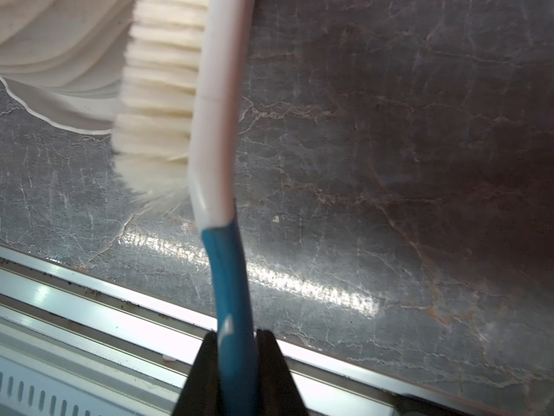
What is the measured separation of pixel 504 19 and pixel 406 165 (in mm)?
97

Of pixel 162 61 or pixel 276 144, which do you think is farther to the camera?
pixel 276 144

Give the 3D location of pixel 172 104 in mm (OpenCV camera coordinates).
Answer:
(-30, -28, 78)

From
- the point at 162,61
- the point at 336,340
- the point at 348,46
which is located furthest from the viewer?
the point at 336,340

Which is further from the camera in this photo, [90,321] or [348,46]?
[90,321]

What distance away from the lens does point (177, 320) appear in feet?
0.723

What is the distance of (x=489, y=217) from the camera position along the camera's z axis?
0.200m

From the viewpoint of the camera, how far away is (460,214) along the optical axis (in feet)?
0.659

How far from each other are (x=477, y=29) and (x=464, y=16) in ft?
0.036

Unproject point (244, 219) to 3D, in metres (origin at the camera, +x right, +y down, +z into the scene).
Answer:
(-0.024, 0.007, 0.207)

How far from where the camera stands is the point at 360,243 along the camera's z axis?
205mm

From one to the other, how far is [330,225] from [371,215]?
0.088ft

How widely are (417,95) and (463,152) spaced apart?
0.141ft

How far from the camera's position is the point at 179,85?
0.078 meters

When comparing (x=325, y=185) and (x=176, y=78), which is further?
(x=325, y=185)

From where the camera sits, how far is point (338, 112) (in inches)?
7.77

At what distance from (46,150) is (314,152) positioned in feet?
0.693

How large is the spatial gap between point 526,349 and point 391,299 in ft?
0.264

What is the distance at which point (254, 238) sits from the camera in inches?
8.21

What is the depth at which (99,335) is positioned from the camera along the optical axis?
22.5 cm

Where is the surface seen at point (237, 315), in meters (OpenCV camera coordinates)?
(-0.010, 0.024, 0.072)

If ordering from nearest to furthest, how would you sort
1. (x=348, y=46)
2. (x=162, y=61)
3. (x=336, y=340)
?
(x=162, y=61)
(x=348, y=46)
(x=336, y=340)

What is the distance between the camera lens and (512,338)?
20.7cm
